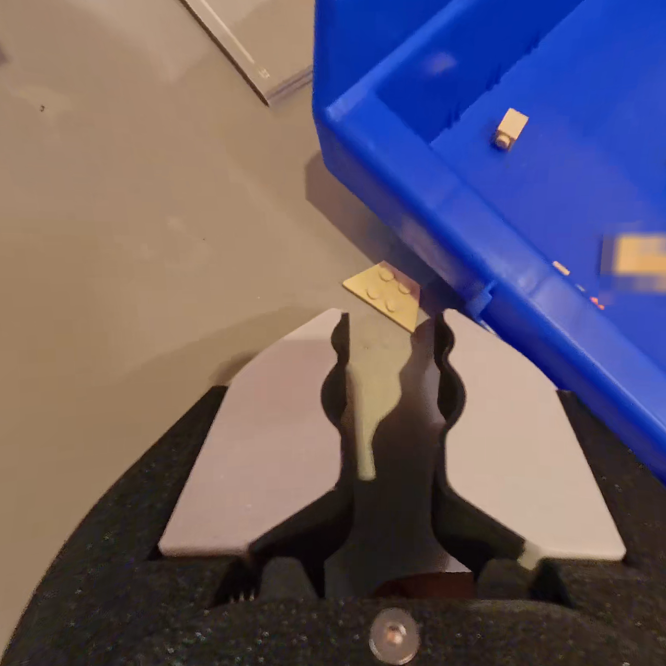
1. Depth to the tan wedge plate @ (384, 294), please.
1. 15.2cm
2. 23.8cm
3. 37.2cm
1
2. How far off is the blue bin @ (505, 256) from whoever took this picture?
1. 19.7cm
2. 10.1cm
2
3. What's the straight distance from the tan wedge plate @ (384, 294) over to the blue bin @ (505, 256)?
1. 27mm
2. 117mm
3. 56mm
3
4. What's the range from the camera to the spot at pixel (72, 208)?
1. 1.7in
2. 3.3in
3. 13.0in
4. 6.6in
4
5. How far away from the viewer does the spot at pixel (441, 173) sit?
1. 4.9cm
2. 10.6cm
2
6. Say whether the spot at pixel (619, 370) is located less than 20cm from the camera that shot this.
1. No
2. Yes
2
